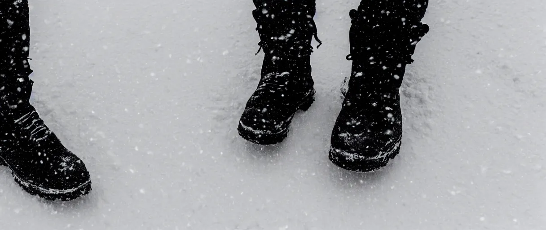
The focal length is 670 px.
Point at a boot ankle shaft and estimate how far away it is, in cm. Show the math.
Location: (378, 75)
Opposite edges: (351, 74), (403, 76)
Size in pixels = sqrt((403 - 351)**2 + (76 - 74)**2) = 52 px
True size ~ 8.9 cm
Distance from the camera = focal length * true size / size in pixels = 670 * 8.9 / 52 = 114.7 cm
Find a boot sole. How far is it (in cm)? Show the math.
Location: (277, 135)
Opposite edges: (248, 140), (314, 101)
Size in pixels = sqrt((314 - 248)**2 + (140 - 101)**2) = 77 px
True size ~ 13.6 cm
Distance from the camera = focal length * true size / size in pixels = 670 * 13.6 / 77 = 118.3 cm
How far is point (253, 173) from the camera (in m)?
1.200
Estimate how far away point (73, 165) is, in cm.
112.9
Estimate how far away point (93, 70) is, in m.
1.389
